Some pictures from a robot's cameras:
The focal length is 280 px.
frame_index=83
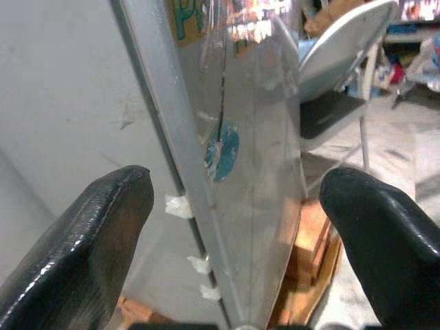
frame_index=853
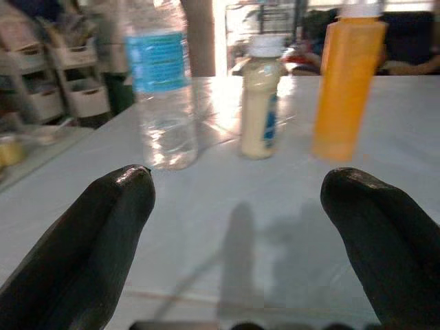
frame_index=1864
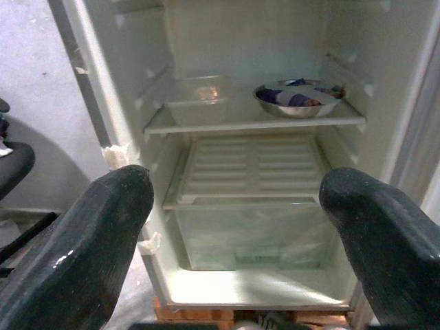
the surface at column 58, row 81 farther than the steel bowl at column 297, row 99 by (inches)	14
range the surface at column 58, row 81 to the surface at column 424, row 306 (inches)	39
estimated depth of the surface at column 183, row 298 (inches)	26
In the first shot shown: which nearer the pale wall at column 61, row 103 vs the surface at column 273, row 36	pale wall at column 61, row 103
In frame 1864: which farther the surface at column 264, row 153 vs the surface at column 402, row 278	surface at column 264, row 153
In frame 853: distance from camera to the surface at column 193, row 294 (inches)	8
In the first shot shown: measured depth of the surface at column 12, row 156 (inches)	20
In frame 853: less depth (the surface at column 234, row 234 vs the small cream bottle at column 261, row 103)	surface at column 234, row 234
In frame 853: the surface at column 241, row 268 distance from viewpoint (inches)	8
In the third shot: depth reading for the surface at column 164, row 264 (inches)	24
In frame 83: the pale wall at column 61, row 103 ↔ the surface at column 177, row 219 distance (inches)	8
